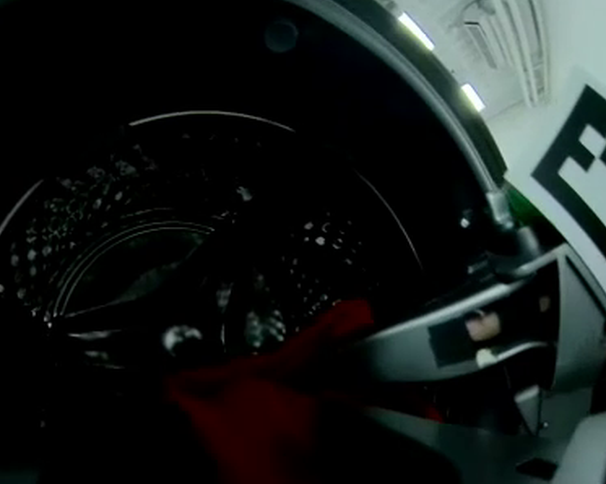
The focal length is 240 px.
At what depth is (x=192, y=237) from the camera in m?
0.480

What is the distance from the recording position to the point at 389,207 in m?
0.238

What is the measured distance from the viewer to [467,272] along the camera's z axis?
208 mm

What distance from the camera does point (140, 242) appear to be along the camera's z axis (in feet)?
1.342

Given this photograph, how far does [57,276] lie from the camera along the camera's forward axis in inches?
10.70

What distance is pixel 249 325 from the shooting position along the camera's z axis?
1.539 ft
